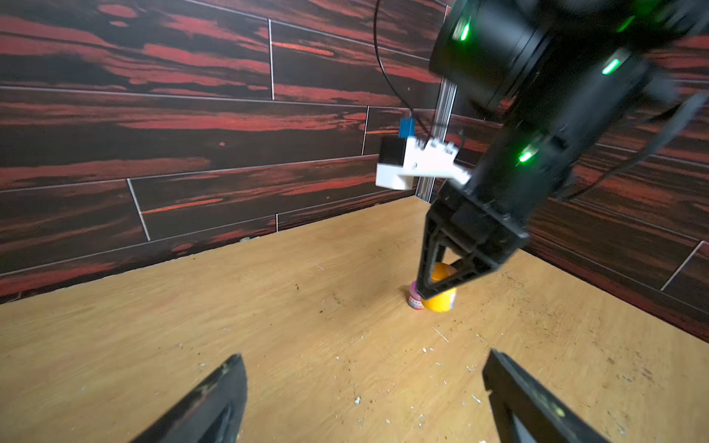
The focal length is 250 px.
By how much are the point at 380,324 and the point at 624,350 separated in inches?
15.60

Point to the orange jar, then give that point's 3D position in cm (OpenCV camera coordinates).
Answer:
[441,300], at (7.2, 6.6, 22.9)

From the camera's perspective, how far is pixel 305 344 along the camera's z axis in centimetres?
33.8

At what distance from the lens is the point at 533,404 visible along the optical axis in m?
0.069

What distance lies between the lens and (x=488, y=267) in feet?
0.577

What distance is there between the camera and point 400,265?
1.685 ft

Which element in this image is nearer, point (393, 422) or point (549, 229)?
point (393, 422)

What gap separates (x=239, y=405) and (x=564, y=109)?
0.694 ft

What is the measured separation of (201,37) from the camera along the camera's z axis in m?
0.350

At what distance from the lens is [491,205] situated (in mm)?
171

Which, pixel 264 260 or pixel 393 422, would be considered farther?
pixel 264 260

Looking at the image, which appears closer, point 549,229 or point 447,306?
point 447,306

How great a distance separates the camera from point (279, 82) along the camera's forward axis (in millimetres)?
440

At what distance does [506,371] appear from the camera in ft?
0.269

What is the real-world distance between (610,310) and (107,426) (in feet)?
2.498

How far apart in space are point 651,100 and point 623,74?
0.066ft

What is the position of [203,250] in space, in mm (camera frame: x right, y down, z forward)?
(-316, 49, 489)

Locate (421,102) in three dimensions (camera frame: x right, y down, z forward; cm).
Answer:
(16.4, -32.1, 69.9)
